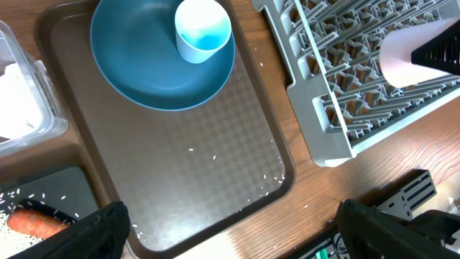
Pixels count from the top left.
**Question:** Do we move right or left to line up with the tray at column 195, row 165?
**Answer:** Left

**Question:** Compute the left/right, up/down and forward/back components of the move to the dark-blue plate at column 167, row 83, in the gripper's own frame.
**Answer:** Left 10.4cm / down 2.7cm / forward 30.0cm

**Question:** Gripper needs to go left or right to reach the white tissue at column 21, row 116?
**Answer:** Left

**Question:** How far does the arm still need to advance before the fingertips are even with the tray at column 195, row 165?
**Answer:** Approx. 24.9cm

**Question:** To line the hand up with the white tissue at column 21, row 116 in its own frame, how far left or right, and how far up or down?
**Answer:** Left 26.5cm / down 4.1cm

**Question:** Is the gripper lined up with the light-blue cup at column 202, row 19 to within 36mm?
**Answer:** No

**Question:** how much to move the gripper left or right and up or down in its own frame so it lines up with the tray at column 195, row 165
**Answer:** Left 5.9cm / down 14.9cm

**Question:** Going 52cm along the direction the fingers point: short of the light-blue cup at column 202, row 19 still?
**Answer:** No

